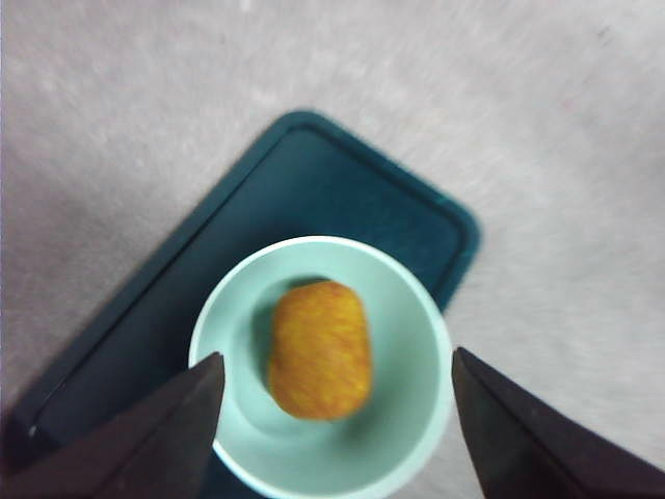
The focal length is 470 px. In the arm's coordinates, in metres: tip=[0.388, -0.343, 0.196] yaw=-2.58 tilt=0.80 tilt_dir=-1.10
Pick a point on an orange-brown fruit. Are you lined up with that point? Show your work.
Orange-brown fruit: at (319, 350)
Where the gripper would land if it went straight down: (321, 414)
Gap right in the image: about -0.001 m
Gap up in the image: about 0.028 m
Image right, in the arm's axes = (cos(yaw), sin(yaw)) = (cos(-2.58), sin(-2.58)) = (-0.846, -0.533)
Image up, in the arm's axes = (-sin(yaw), cos(yaw)) = (0.533, -0.846)
Move = gap right * image right + gap up * image up = -0.001 * (-0.846, -0.533) + 0.028 * (0.533, -0.846) = (0.016, -0.023) m
Goal = tip + move = (0.388, -0.343) + (0.016, -0.023) = (0.404, -0.366) m
Distance to move = sqrt(0.016^2 + (-0.023)^2) = 0.028 m
Lined up (within 0.02 m)? 0.028 >= 0.02, so no
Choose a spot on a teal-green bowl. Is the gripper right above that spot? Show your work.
Teal-green bowl: at (411, 415)
Where the gripper would land if it went straight down: (321, 414)
Gap right in the image: about 0.044 m
Gap up in the image: about -0.001 m
Image right, in the arm's axes = (cos(yaw), sin(yaw)) = (cos(-2.58), sin(-2.58)) = (-0.846, -0.533)
Image up, in the arm's axes = (-sin(yaw), cos(yaw)) = (0.533, -0.846)
Move = gap right * image right + gap up * image up = 0.044 * (-0.846, -0.533) + (-0.001) * (0.533, -0.846) = (-0.038, -0.023) m
Goal = tip + move = (0.388, -0.343) + (-0.038, -0.023) = (0.350, -0.366) m
Distance to move = sqrt((-0.038)^2 + (-0.023)^2) = 0.044 m
Lined up (within 0.02 m)? 0.044 >= 0.02, so no
